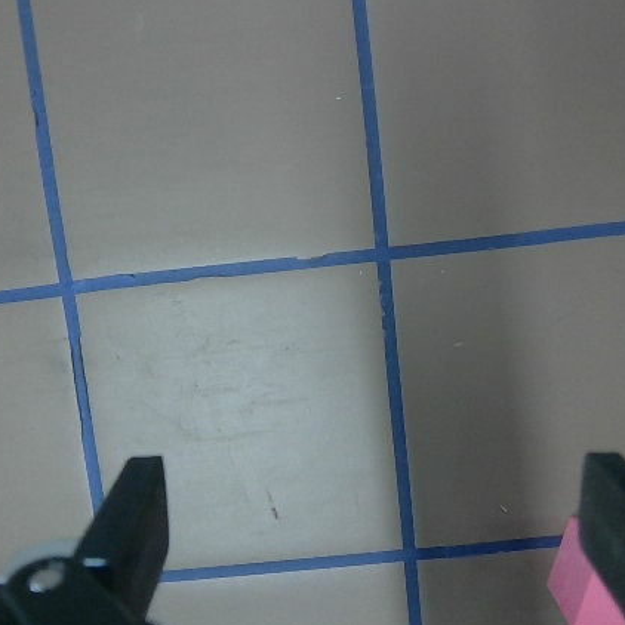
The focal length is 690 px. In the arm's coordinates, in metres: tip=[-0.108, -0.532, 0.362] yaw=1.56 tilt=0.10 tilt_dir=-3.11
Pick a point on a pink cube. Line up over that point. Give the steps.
Pink cube: pixel (593, 612)
Spot straight below the gripper: (352, 299)
Gap right in the image: about 0.165 m
Gap up in the image: about -0.216 m
Image right, in the arm's axes = (cos(yaw), sin(yaw)) = (cos(1.56), sin(1.56)) = (0.011, 1.000)
Image up, in the arm's axes = (-sin(yaw), cos(yaw)) = (-1.000, 0.011)
Move = gap right * image right + gap up * image up = 0.165 * (0.011, 1.000) + (-0.216) * (-1.000, 0.011) = (0.218, 0.163) m
Goal = tip + move = (-0.108, -0.532) + (0.218, 0.163) = (0.110, -0.369) m
Distance to move = sqrt(0.218^2 + 0.163^2) = 0.272 m
Already lined up (within 0.02 m)? 0.272 >= 0.02, so no
